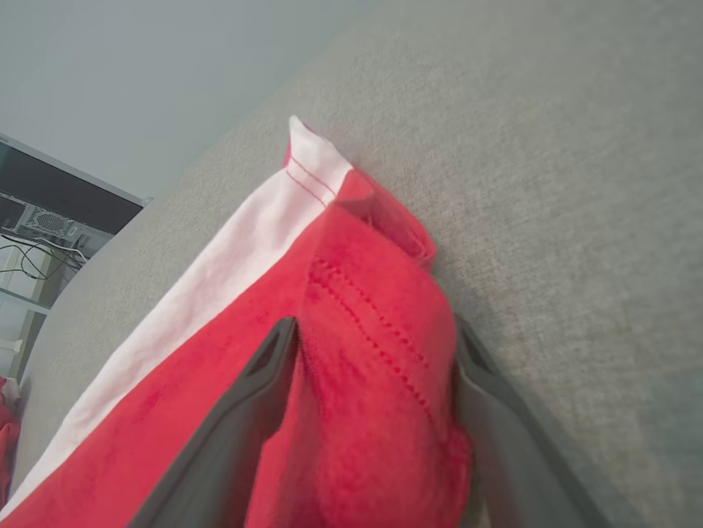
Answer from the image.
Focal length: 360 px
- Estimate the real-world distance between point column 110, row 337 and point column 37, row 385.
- 6.9 inches
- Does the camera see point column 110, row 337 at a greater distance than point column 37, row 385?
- No
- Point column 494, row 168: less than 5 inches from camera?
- Yes
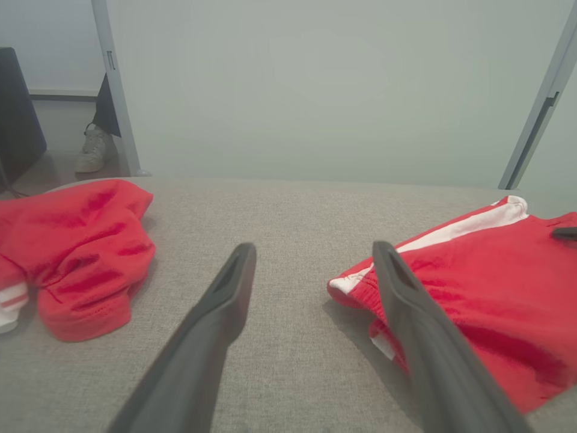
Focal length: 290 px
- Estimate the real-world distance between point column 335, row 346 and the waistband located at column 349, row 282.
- 1.7 inches
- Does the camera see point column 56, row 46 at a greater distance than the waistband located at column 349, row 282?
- Yes
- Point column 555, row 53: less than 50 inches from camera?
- Yes
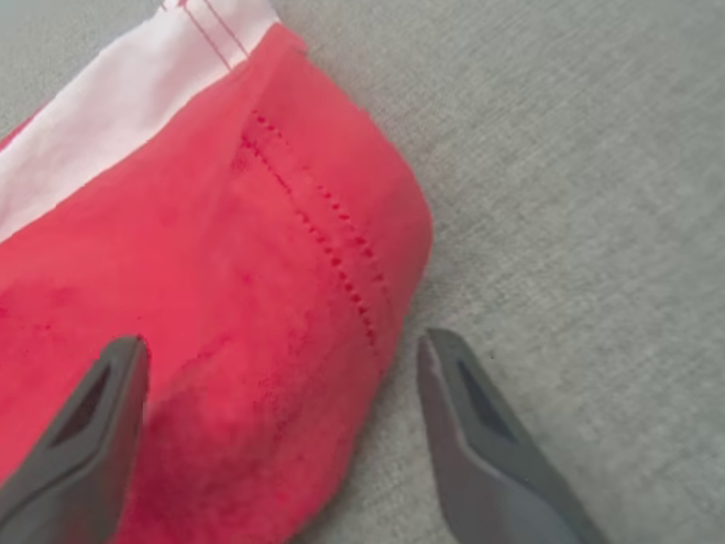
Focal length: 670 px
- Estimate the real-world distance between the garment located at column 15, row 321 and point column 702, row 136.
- 5.3 inches
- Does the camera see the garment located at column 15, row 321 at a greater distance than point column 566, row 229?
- Yes
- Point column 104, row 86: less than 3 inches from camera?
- No
